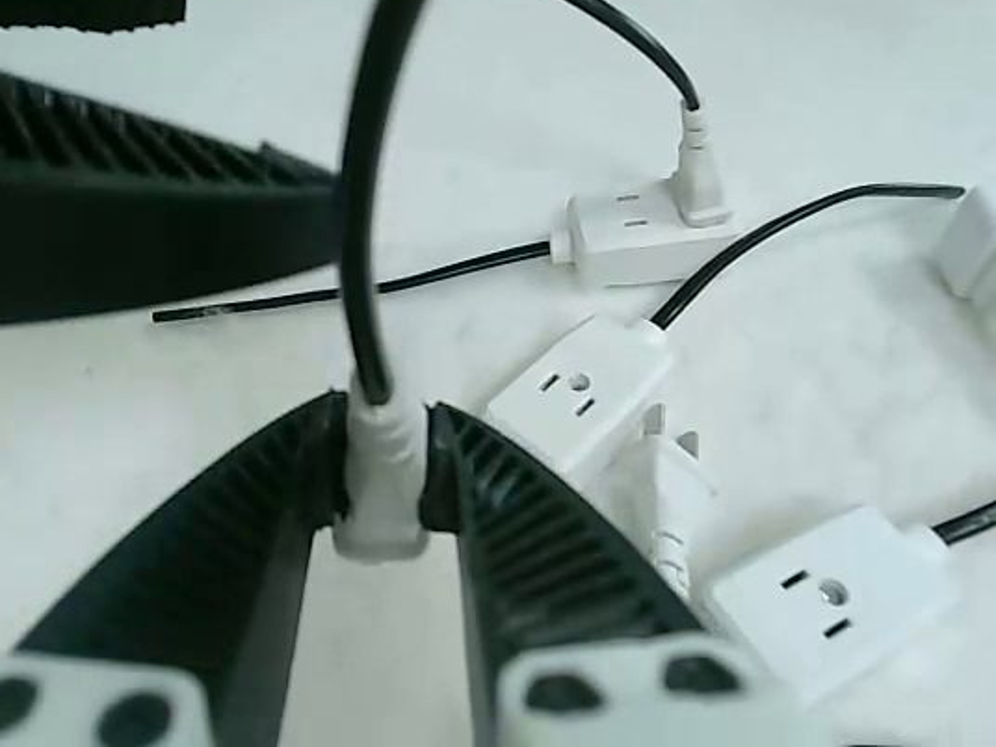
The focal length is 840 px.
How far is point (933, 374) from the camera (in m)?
0.235
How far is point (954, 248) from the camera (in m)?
0.247
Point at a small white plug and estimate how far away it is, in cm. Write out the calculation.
Location: (383, 528)
Opposite edges: (346, 466), (425, 475)
Size in the image = √((425 − 346)² + (475 − 466)²) = 80 px
Physical size ≈ 1.2 cm
Distance = focal length × physical size ÷ size in the image = 840 × 1.2 ÷ 80 = 12.6 cm
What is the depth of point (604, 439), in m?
0.224
